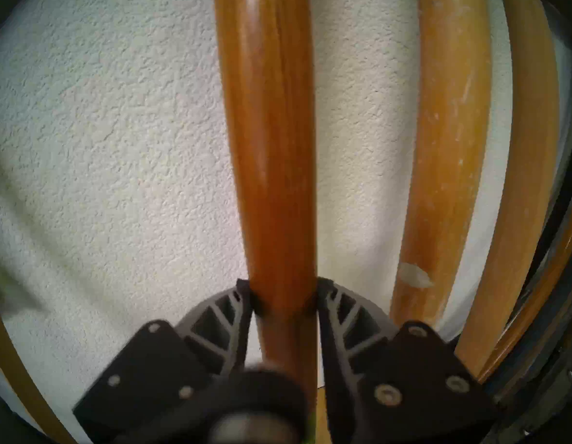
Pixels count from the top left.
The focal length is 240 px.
Input: Depth of the spot at x=76, y=165 from the viewer?
Output: 4.7 inches
Input: I want to know how far the spot at x=99, y=130 is from the spot at x=303, y=306.
Output: 5.6 inches
Input: Compare the depth of the spot at x=410, y=71 and the spot at x=99, y=130; which is closer to the camera?
Output: the spot at x=99, y=130
Input: What's the length of the vector from the spot at x=355, y=160 to the spot at x=321, y=180?
Output: 1.2 inches
Input: which one closer to camera, the spot at x=321, y=180 or the spot at x=303, y=306?
Output: the spot at x=303, y=306
Input: Which is further into the scene, the spot at x=164, y=113 or the spot at x=355, y=160?
Output: the spot at x=355, y=160
